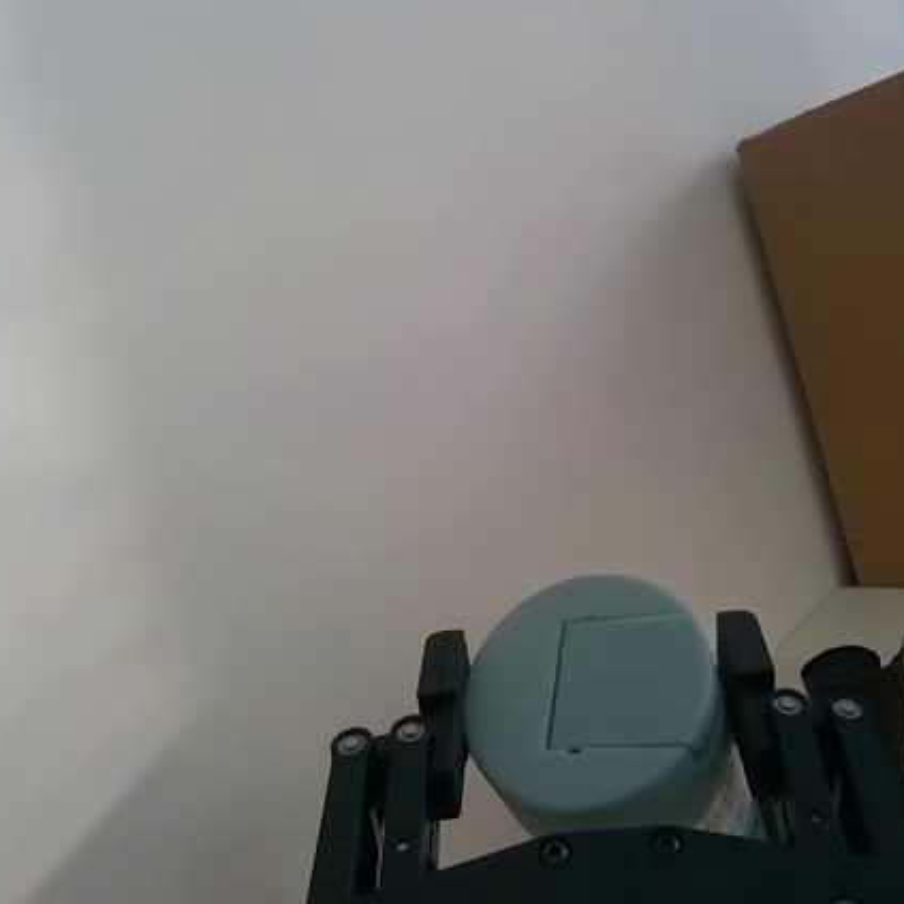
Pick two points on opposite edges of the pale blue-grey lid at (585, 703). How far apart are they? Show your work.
Actual size ≈ 4.7 cm
Edge pixels: (467, 712), (719, 694)
Size in the image = √((719 - 467)² + (712 - 694)²) = 253 px
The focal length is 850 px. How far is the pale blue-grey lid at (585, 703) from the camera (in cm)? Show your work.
Distance = focal length × actual size / size in the image = 850 × 4.7 / 253 = 15.8 cm
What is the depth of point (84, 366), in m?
0.46
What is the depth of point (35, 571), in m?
0.43
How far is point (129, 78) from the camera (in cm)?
49.1
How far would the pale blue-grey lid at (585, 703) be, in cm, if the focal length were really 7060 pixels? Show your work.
Distance = focal length × actual size / size in the image = 7060 × 4.7 / 253 = 131.2 cm
